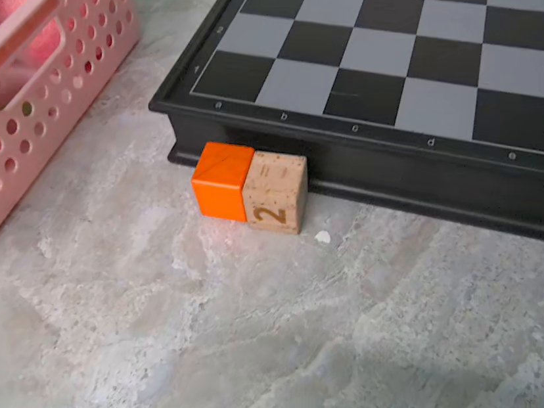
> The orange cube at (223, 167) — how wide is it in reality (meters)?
about 0.029 m
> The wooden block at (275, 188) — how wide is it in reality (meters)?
about 0.033 m
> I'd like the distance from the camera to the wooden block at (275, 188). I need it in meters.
about 0.230 m
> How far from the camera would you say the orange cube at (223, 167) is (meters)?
about 0.242 m
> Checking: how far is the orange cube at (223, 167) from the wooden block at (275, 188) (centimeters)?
about 3.3 cm
